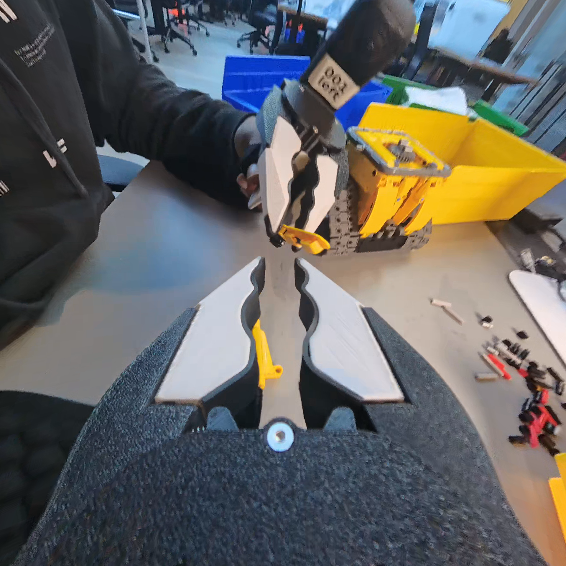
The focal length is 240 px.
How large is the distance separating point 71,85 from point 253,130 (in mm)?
171

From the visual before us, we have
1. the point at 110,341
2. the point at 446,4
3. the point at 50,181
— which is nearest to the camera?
the point at 110,341

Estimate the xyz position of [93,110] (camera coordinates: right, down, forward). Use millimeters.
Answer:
(-236, -214, 295)

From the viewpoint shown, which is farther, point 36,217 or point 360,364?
point 36,217

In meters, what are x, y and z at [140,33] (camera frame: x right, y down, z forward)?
(-1.840, -3.219, 3.059)

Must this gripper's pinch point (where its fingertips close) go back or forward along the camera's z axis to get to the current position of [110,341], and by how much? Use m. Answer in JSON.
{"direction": "forward", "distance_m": 0.037}

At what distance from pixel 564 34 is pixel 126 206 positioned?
6621 millimetres

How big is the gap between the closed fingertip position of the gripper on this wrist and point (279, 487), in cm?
12.0

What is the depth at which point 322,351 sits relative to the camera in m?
0.076

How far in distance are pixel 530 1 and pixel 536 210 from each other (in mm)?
6861

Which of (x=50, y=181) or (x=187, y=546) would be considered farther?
(x=50, y=181)

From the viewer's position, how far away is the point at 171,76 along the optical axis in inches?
105.76

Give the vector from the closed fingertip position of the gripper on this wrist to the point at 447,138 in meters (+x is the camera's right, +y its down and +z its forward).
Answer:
(0.347, -0.290, 0.349)

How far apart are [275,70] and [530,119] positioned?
5894 millimetres

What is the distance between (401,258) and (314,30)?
2828 millimetres

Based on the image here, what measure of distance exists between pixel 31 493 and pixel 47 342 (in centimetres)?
10.2

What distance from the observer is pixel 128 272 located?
0.761 feet

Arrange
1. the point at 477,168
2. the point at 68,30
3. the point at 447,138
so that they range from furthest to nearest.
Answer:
the point at 447,138, the point at 477,168, the point at 68,30

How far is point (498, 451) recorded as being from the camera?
193mm

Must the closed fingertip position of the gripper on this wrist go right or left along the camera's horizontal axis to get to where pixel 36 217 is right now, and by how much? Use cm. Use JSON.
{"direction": "left", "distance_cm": 20.0}

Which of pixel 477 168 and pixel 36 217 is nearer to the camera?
pixel 36 217

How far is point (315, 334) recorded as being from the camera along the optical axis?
0.083 metres

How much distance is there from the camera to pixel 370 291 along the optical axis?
0.909 feet

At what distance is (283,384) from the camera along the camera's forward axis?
0.194m

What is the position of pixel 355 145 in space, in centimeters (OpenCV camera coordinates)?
(7.7, -14.6, 25.2)

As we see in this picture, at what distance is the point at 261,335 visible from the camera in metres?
0.207

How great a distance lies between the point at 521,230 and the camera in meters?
0.446
